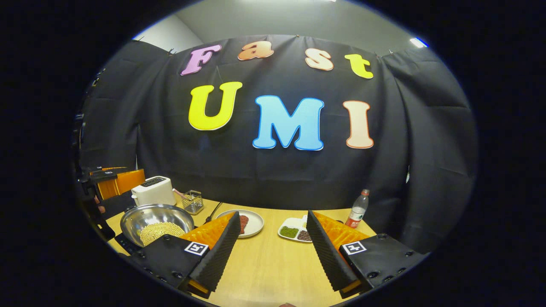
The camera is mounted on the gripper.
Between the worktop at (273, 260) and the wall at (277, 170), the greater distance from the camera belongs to the wall.
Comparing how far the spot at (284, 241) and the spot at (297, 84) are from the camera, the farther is the spot at (297, 84).
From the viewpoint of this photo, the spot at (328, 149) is 0.659 meters away.
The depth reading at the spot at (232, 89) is 0.644 meters.
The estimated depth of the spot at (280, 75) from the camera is 0.623 meters.
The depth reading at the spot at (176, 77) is 0.656 meters.
